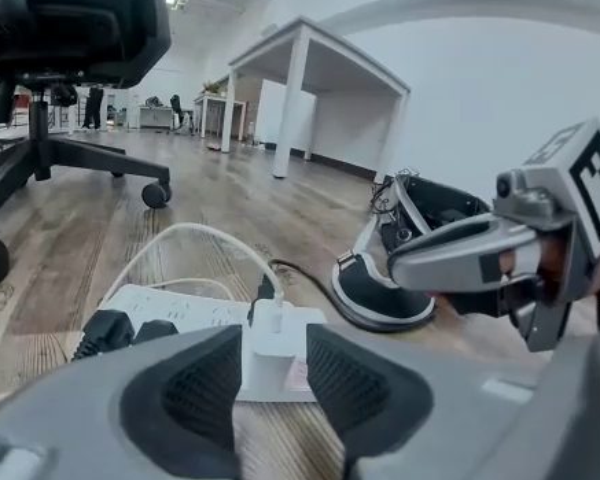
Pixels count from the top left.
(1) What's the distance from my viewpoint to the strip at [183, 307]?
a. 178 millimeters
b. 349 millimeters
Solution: a
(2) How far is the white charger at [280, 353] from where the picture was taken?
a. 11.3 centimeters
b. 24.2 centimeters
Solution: a
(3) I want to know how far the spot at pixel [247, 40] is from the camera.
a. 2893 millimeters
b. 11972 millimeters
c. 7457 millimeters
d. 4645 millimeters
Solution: a
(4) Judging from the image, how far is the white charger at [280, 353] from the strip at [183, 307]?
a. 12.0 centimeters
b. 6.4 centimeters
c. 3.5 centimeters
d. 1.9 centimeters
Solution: a
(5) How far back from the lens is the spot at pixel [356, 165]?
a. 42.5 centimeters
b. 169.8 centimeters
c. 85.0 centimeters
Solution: b
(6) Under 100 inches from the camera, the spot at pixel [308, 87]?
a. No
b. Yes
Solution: b
